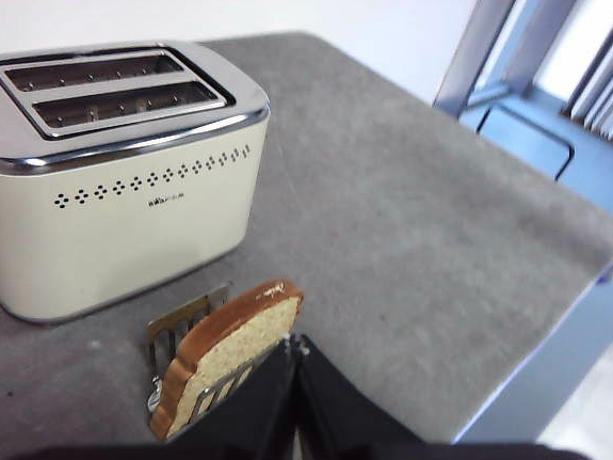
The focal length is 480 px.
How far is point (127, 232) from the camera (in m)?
0.391
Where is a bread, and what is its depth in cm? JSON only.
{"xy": [253, 321], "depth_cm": 31.0}
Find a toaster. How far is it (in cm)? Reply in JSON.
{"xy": [103, 162], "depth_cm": 33.5}
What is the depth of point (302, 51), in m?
1.022
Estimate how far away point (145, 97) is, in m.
0.409
